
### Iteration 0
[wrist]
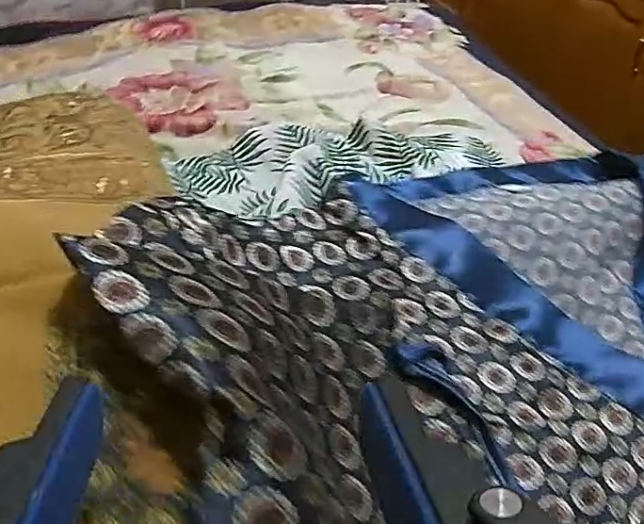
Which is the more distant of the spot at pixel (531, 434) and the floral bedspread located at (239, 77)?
The floral bedspread located at (239, 77)
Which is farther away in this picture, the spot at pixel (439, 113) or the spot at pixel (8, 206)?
The spot at pixel (439, 113)

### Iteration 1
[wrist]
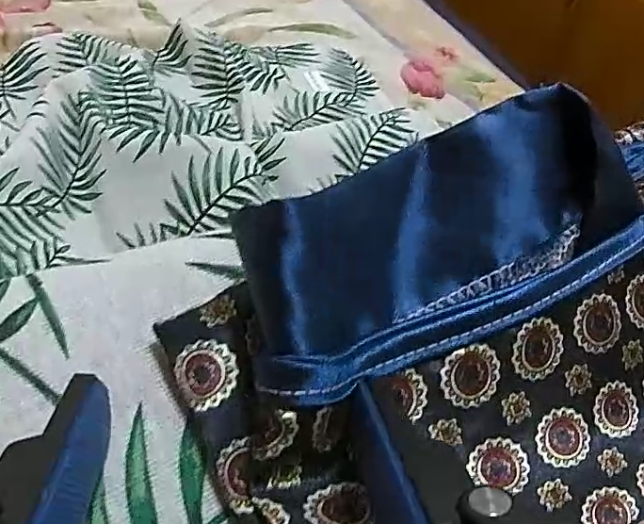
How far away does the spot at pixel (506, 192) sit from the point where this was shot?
Approx. 0.139 m
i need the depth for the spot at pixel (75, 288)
Approx. 0.132 m
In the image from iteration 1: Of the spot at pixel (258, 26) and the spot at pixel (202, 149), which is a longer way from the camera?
The spot at pixel (258, 26)
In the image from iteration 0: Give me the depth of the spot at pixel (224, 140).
Approx. 0.837 m
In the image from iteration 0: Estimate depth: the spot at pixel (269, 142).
Approx. 0.804 m
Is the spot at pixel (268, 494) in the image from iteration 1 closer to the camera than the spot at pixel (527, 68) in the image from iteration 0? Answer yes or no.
Yes
